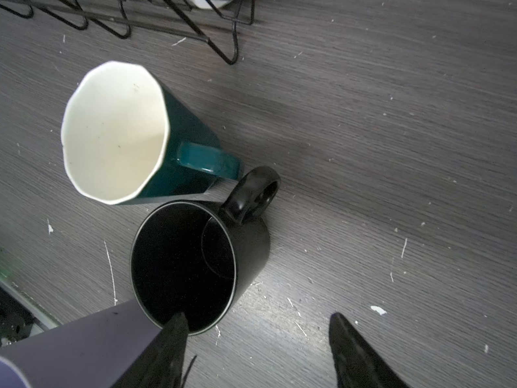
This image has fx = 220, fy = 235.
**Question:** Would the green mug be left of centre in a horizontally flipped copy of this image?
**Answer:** No

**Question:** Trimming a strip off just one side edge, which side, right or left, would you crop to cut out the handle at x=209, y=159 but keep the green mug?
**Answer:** Right

